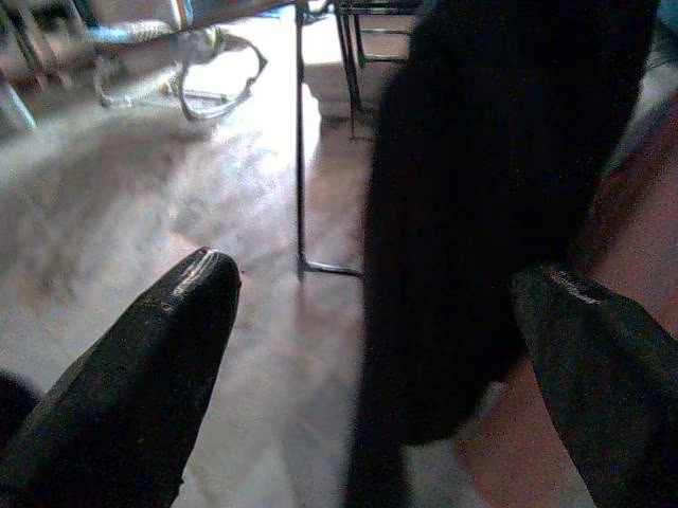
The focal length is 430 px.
Q: Pixel (185,397) — depth? Round it. Answer in a sentence.
A: I'd estimate 7 centimeters.
Q: Depth-wise, which is further back, pixel (260,315) or pixel (645,440)? Answer in a sentence.
A: Pixel (260,315) lies farther out.
Q: Which one is more distant from the lens: pixel (302,102) or pixel (224,315)? Tell me briefly.
A: Farther: pixel (302,102)
Q: What's the range from the camera to pixel (193,337)? Round it. Tell me briefly.
A: Approximately 8 centimeters.
